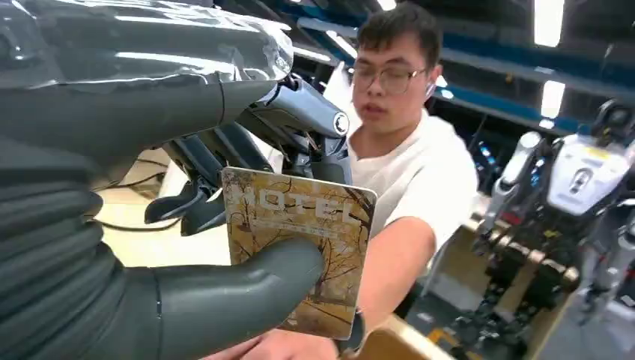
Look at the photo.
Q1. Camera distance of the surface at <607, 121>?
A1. approx. 156.4cm

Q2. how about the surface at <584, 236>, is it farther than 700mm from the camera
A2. yes

